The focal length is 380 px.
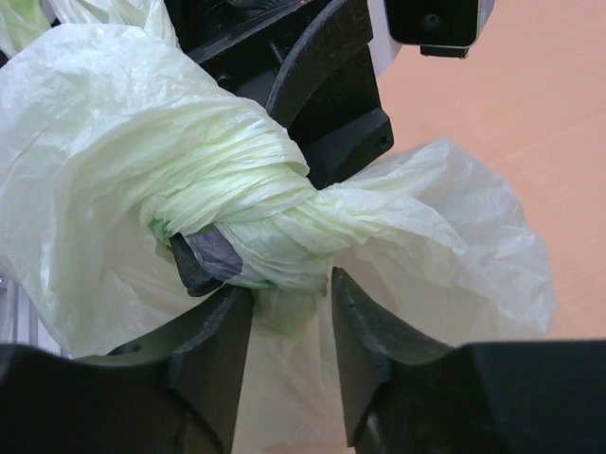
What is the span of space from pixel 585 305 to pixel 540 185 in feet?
0.380

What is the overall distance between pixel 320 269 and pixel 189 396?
2.76 inches

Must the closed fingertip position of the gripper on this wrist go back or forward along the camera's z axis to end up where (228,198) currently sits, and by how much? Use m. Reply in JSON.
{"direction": "back", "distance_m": 0.036}

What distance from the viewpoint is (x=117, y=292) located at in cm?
13.3

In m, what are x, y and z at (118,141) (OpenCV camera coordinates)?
(-0.054, -0.026, 0.108)

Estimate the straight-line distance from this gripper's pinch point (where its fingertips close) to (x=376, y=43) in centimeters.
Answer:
12.0

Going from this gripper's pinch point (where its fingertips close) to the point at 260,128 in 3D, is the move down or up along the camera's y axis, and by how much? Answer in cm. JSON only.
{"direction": "up", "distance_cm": 5.1}

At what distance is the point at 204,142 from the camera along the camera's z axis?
0.115 meters

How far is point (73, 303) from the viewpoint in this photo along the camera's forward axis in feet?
0.397

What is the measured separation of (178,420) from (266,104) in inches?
4.18

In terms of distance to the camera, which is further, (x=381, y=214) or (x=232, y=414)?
(x=381, y=214)

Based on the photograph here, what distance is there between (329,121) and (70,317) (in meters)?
0.139

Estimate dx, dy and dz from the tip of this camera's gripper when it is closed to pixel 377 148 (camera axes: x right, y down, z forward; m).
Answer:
(0.044, -0.062, 0.050)

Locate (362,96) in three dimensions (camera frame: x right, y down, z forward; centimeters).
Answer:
(2.8, -6.6, 18.5)

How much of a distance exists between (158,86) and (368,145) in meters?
0.113

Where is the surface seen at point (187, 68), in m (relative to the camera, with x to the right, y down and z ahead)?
(-0.037, -0.050, 0.116)

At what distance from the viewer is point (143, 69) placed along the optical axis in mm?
112

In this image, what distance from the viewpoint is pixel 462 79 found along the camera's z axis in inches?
16.82

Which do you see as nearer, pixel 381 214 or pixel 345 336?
pixel 345 336

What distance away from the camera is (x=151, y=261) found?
0.432ft

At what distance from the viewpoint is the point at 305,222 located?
12.0 centimetres

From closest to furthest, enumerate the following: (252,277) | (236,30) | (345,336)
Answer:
(345,336) < (252,277) < (236,30)

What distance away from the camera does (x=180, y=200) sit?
11.6 cm

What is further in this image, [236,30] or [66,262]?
[236,30]

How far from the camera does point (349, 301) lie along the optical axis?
10.7cm

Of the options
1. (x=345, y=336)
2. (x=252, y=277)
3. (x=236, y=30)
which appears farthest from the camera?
(x=236, y=30)
